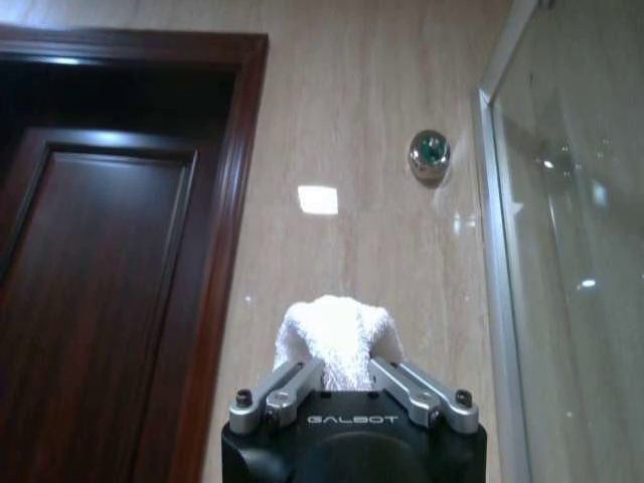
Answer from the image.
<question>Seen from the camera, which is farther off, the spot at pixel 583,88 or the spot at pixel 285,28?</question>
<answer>The spot at pixel 285,28</answer>
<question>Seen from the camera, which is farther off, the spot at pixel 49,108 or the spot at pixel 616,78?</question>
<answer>The spot at pixel 49,108</answer>
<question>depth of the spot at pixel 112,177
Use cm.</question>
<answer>87.6 cm</answer>
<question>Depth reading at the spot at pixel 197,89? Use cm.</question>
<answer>87.2 cm</answer>
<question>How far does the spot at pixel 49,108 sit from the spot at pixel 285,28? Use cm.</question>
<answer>71.3 cm</answer>
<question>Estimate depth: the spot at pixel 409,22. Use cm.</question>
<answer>84.7 cm</answer>
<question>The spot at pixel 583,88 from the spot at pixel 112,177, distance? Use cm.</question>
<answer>103.4 cm</answer>
